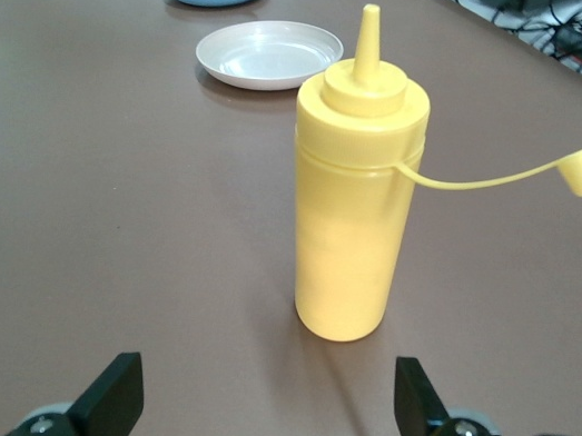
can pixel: Not in the image
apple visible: False
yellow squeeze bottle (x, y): <358, 208>
